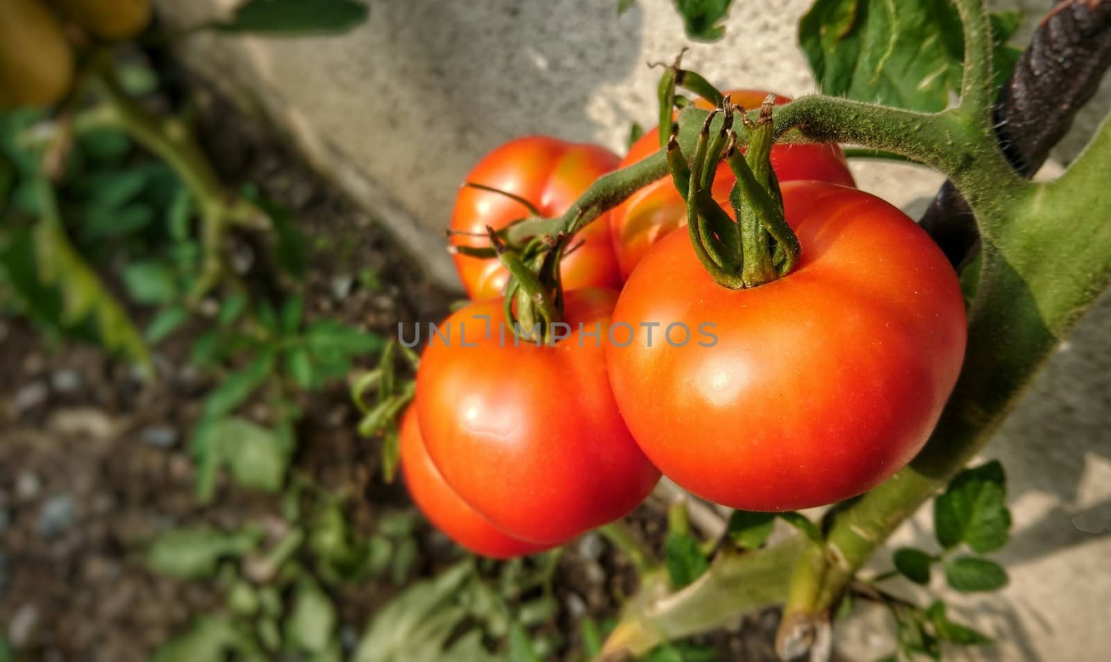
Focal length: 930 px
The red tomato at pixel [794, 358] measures 0.07 meters across.
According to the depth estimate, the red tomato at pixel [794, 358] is 0.19 meters from the camera.
